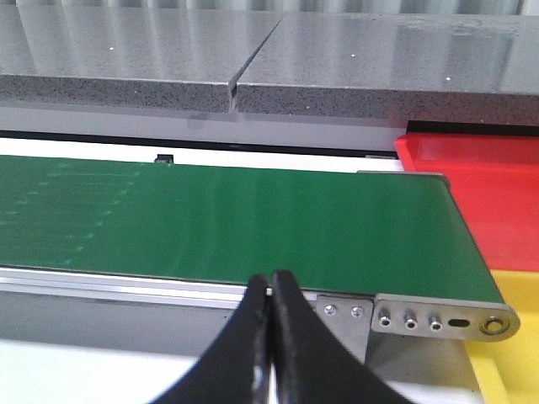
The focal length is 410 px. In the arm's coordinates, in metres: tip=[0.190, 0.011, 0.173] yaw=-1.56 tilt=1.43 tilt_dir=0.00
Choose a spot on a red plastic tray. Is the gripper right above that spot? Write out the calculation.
Red plastic tray: pixel (480, 186)
Spot straight below the gripper: below the picture
Gap right in the picture ≈ 0.247 m
Gap up in the picture ≈ 0.343 m
Picture right, in the arm's axes = (cos(yaw), sin(yaw)) = (cos(-1.56), sin(-1.56)) = (0.011, -1.000)
Picture up, in the arm's axes = (-sin(yaw), cos(yaw)) = (1.000, 0.011)
Move = gap right × picture right + gap up × picture up = 0.247 × (0.011, -1.000) + 0.343 × (1.000, 0.011) = (0.346, -0.243) m
New position = tip + move = (0.190, 0.011) + (0.346, -0.243) = (0.536, -0.232) m
Length of the move = √(0.346² + (-0.243)²) = 0.423 m
Lined up (within 0.02 m)? 0.423 ≥ 0.02, so no
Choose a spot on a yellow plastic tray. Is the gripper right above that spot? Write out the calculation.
Yellow plastic tray: pixel (513, 363)
Spot straight below the gripper: below the picture
Gap right in the picture ≈ 0.169 m
Gap up in the picture ≈ 0.111 m
Picture right, in the arm's axes = (cos(yaw), sin(yaw)) = (cos(-1.56), sin(-1.56)) = (0.011, -1.000)
Picture up, in the arm's axes = (-sin(yaw), cos(yaw)) = (1.000, 0.011)
Move = gap right × picture right + gap up × picture up = 0.169 × (0.011, -1.000) + 0.111 × (1.000, 0.011) = (0.113, -0.168) m
New position = tip + move = (0.190, 0.011) + (0.113, -0.168) = (0.303, -0.157) m
Length of the move = √(0.113² + (-0.168)²) = 0.202 m
Lined up (within 0.02 m)? 0.202 ≥ 0.02, so no
